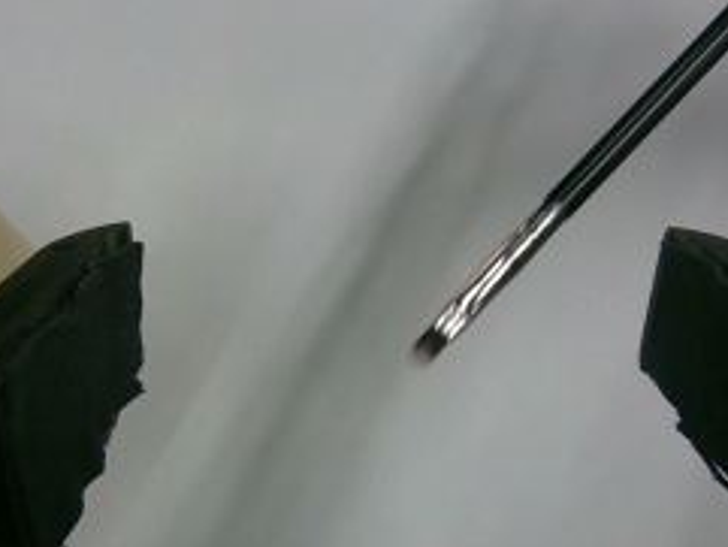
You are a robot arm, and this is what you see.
estimated depth of the spot at [578, 71] ... 338 mm
the spot at [593, 485] distance to camera ... 257 mm
distant one of the spot at [572, 134], the spot at [632, 533] ... The spot at [572, 134]
lens-to-spot at [43, 128] distance ... 308 mm
